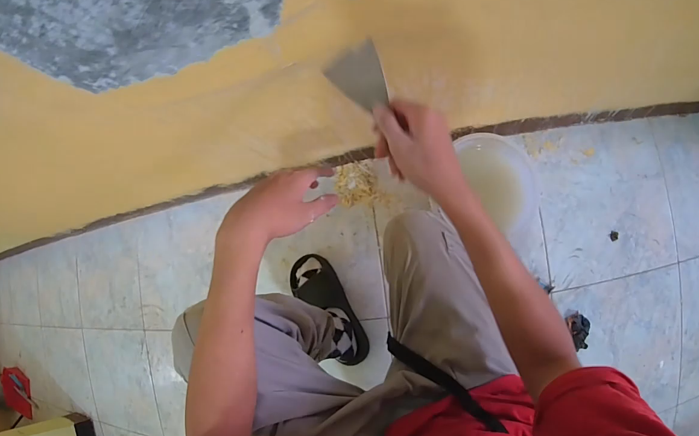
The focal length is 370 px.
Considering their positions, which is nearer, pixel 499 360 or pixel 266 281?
pixel 499 360

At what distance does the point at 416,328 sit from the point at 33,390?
2.198 metres

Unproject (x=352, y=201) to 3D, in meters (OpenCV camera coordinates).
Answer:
(0.009, -0.040, 0.918)

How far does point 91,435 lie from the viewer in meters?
1.121

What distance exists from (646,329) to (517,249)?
1.454 ft

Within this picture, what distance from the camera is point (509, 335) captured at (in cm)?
38.8

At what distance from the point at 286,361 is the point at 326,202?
0.211 metres

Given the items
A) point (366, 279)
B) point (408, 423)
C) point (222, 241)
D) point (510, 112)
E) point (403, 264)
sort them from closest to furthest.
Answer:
point (222, 241) < point (408, 423) < point (403, 264) < point (510, 112) < point (366, 279)

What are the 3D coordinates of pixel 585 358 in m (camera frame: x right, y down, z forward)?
(0.582, 0.334, 0.725)

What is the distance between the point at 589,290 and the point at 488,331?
45.1cm

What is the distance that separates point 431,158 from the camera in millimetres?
375

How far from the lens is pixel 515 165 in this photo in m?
0.660

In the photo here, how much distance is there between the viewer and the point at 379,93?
1.322 ft

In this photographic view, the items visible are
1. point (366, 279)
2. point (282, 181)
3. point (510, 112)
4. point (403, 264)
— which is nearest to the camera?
point (282, 181)

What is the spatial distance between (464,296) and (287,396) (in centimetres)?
29.2

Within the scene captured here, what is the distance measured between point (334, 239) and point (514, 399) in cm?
58.3

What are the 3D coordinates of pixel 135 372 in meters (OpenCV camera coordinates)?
(-0.760, 0.553, 1.083)

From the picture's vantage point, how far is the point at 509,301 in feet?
1.195

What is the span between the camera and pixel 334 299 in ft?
2.849

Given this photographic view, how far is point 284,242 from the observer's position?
950 mm

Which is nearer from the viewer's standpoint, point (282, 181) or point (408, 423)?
point (282, 181)

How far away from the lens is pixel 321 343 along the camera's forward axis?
661mm

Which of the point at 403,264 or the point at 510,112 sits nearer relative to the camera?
the point at 403,264
